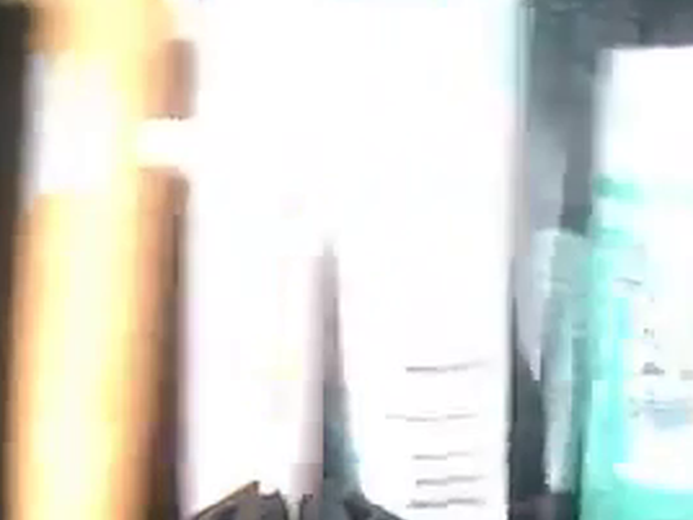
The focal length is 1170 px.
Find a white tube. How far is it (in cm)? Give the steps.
Location: (420, 159)
Endpoints: (336, 269), (509, 275)
Size in the image = sqrt((509 - 336)**2 + (275 - 269)**2) = 173 px
True size ~ 1.7 cm
Depth = focal length * true size / size in the image = 1170 * 1.7 / 173 = 11.5 cm
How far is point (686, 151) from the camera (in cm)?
11.3
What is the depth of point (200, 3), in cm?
11.7
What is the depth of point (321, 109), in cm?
11.7
